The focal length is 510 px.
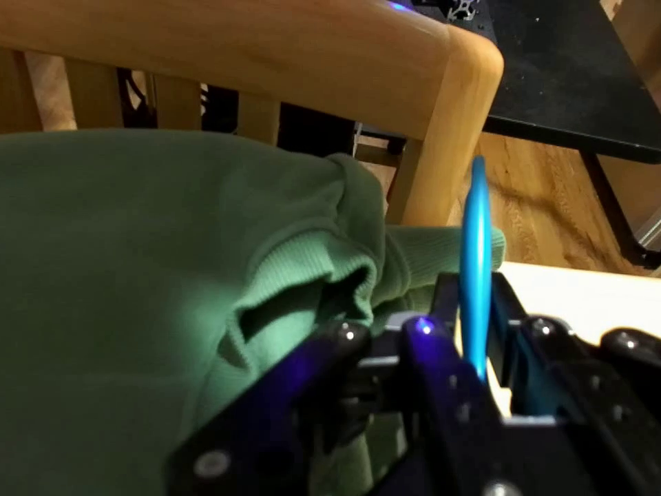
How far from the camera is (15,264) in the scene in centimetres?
16.8

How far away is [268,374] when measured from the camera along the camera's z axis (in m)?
0.107

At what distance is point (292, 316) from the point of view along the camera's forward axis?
0.550 feet

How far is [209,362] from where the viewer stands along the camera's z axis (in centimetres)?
15.7

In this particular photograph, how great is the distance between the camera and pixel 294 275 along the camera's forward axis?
0.169 meters

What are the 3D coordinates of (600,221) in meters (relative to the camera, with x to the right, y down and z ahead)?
(0.866, -0.085, 1.553)

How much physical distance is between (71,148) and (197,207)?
0.054m

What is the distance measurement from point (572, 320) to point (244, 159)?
0.196 meters

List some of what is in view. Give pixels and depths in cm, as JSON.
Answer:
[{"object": "wooden chair", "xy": [341, 62], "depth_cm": 25.7}]

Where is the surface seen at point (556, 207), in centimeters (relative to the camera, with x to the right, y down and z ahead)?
(72.2, -13.1, 155.9)

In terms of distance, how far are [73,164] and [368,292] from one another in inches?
4.69

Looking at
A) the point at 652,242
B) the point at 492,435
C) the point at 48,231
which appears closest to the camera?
the point at 492,435

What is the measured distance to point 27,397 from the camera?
146 millimetres

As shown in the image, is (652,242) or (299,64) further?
(652,242)

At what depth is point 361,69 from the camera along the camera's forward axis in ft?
0.844

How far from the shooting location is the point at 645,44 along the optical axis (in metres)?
1.695

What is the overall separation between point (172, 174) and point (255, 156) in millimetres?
32

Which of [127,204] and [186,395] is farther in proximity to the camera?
[127,204]
